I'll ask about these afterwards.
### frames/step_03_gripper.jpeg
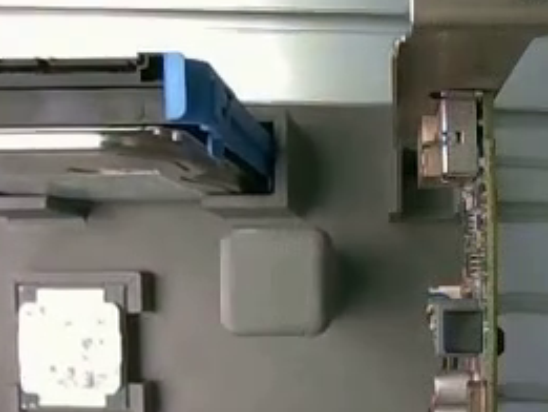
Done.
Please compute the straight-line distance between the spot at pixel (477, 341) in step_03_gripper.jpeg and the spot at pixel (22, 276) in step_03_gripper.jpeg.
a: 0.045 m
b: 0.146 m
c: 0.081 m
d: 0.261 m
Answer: d
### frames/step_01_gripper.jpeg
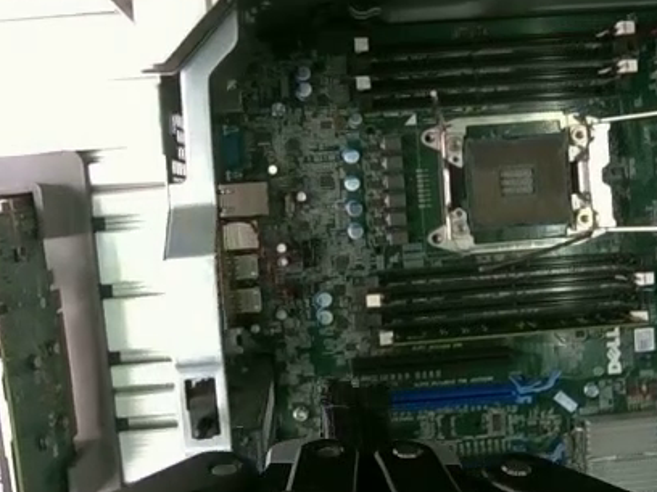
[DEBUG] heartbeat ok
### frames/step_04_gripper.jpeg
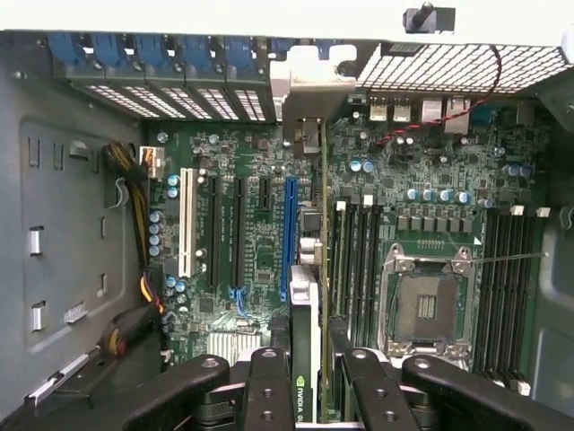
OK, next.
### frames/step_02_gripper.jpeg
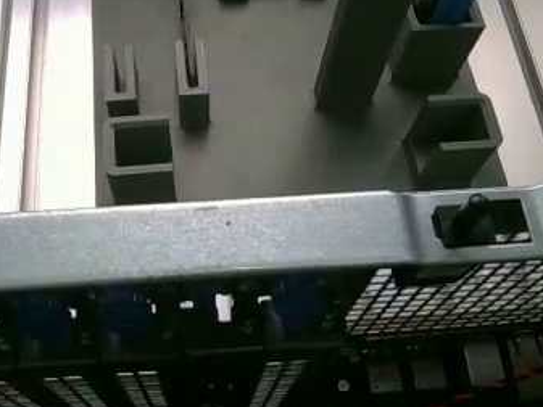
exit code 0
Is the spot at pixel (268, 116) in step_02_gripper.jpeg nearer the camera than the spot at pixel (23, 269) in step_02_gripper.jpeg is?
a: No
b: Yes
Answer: a
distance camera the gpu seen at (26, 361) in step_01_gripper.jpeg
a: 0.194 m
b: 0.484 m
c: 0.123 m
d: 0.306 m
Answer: d
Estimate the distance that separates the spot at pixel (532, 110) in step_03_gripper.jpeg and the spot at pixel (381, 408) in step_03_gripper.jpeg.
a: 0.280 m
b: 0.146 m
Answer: b
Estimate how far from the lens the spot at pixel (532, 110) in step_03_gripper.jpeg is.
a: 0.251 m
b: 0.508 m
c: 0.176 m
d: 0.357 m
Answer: d
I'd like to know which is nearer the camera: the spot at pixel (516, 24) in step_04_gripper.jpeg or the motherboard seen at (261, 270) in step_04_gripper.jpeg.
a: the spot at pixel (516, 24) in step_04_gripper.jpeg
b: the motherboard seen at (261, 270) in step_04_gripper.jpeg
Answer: a
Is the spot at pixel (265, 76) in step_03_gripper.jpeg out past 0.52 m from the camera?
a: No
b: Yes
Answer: a
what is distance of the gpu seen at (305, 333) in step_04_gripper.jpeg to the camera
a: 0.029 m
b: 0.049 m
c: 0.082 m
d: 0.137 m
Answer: d
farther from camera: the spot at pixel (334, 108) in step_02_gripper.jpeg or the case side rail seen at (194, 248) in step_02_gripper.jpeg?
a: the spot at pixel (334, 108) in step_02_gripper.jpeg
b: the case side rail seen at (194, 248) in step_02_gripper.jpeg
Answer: a
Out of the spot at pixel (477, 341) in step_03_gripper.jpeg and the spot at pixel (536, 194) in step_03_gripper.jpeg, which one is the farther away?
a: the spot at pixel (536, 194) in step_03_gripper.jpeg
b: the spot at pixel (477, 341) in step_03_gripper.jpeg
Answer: a
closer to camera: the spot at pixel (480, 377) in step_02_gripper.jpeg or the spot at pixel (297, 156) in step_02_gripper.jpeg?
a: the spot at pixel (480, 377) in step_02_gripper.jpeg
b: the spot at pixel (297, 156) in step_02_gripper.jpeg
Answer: a
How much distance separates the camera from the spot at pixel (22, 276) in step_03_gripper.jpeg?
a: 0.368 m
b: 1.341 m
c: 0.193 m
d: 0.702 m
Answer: a
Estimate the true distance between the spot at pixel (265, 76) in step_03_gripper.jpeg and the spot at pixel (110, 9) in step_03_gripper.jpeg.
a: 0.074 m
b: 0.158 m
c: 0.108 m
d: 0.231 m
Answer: a
